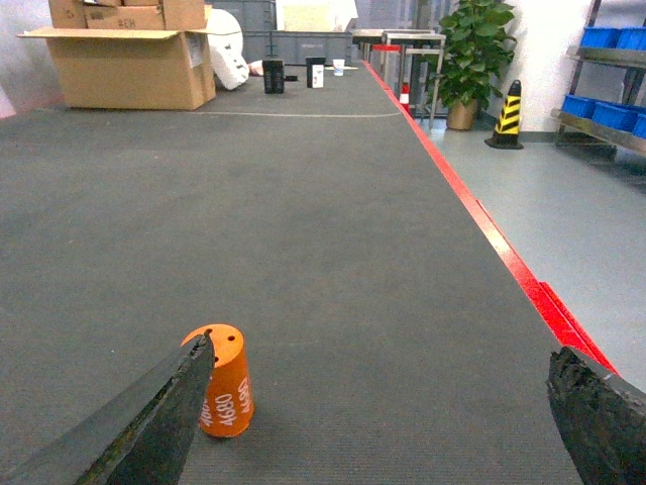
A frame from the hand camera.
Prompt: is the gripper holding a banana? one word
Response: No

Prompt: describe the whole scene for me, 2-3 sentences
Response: A small orange cylinder stands on a dark grey surface, between two dark gripper fingers at the bottom of the view. A red line runs along the right side of the surface, with cardboard boxes and a few other items at the far end. Beyond it are a grey floor, a potted plant, a black and yellow striped post and shelves with blue bins.

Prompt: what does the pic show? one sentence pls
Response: A gripper's view of an orange cylinder standing on a dark grey surface, with cardboard boxes, a plant and shelves of blue bins in the background.

Prompt: So how far away from us is the surface at (466, 272) in this picture? Answer in centimetres. Roughly is fine. Spell it out.
Response: fifty-three centimetres

